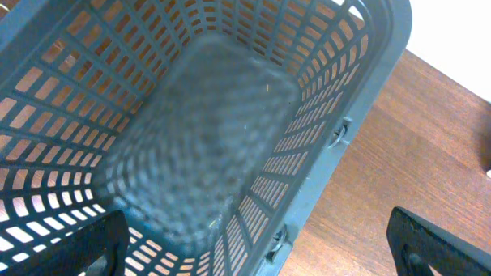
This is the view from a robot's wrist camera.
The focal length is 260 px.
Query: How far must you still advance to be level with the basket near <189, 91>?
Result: 393 millimeters
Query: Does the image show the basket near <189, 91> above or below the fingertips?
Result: Above
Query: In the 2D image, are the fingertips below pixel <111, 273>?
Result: No
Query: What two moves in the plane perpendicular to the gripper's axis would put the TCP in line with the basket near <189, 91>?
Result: Left: 129 millimeters, down: 74 millimeters
